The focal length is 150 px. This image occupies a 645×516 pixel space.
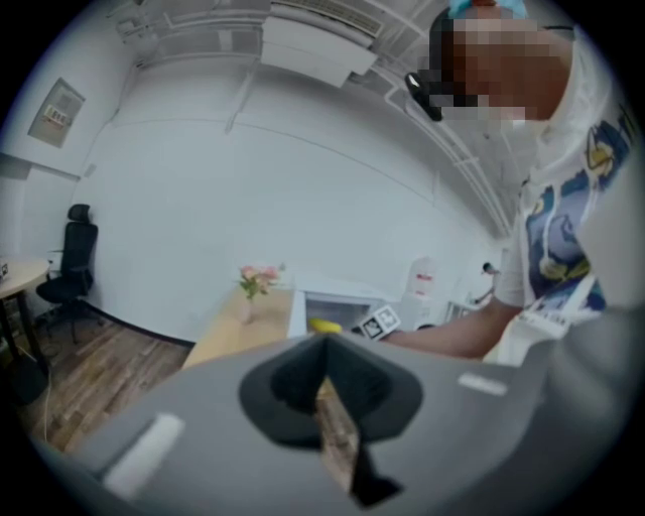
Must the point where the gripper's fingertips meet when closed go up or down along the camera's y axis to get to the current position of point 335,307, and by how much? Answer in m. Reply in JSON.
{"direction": "down", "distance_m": 0.239}

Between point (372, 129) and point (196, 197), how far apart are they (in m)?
1.965

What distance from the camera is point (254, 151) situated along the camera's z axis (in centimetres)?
107.2

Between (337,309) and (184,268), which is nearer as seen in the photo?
(337,309)

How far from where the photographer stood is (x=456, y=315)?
8.168 ft

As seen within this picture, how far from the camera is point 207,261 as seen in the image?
3.375 ft

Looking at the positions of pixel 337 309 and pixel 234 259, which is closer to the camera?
pixel 337 309

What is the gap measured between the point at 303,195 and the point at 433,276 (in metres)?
1.793

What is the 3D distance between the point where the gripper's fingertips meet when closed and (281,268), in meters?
0.577

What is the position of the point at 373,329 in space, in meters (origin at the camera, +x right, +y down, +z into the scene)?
(0.135, 0.195, 0.380)

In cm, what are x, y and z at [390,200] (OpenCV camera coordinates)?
(76.4, -65.9, 159.8)

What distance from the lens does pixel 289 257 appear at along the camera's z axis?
1.261m

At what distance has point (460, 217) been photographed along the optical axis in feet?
7.476

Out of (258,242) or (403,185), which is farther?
(403,185)

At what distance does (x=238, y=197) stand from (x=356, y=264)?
4.025 ft

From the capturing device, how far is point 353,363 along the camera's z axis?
0.078m

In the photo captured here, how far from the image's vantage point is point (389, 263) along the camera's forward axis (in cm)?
166.8

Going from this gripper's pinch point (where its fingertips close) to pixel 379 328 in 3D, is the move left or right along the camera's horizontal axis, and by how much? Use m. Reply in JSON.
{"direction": "right", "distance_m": 0.139}

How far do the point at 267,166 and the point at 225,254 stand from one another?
2.632 ft

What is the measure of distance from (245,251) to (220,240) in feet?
0.723

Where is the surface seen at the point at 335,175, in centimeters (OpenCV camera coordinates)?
(10.7, -77.6, 133.8)

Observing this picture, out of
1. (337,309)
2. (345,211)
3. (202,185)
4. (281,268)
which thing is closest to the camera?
(281,268)

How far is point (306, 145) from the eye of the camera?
1218 mm

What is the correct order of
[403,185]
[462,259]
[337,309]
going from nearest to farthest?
1. [337,309]
2. [403,185]
3. [462,259]

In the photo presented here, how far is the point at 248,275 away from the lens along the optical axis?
0.559m

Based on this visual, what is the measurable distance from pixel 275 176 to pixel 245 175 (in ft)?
0.820

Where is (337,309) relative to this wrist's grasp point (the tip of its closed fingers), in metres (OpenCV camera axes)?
(0.070, 0.253, 0.746)
